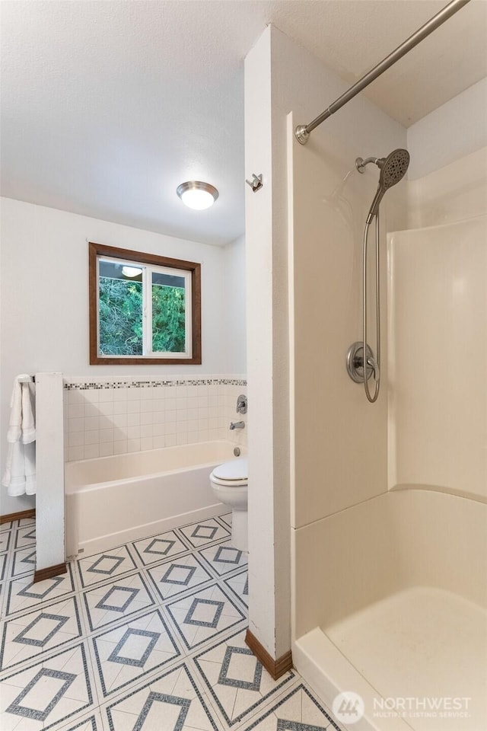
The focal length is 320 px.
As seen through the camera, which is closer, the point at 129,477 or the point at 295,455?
the point at 295,455

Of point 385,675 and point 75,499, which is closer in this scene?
point 385,675

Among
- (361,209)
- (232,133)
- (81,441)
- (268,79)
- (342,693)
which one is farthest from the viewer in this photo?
(81,441)

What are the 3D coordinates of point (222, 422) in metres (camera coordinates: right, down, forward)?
(-0.21, 0.56, 3.22)

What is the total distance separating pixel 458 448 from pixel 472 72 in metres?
1.60

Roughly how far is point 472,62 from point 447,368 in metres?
1.26

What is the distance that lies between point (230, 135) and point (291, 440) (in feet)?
5.28

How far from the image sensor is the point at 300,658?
1.15 meters

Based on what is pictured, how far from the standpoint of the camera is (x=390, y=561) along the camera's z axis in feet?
4.80

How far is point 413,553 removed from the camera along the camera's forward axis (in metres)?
1.49

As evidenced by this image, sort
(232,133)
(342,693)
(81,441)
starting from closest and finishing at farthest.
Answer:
(342,693) → (232,133) → (81,441)

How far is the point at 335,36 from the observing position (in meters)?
1.23

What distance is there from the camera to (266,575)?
118 centimetres

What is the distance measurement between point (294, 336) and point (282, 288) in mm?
179

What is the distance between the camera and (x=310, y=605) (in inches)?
47.9

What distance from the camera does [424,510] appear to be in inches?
58.4

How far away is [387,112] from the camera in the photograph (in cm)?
160

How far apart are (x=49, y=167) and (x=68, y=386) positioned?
4.87 feet

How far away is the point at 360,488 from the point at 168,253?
2.55 m

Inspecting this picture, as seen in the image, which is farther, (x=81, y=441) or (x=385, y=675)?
(x=81, y=441)

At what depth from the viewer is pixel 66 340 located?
2.54m

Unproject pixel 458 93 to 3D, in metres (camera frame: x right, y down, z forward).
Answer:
(0.99, -1.25, 1.49)

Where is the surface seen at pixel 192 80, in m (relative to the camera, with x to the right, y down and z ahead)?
(-0.22, -1.22, 1.40)
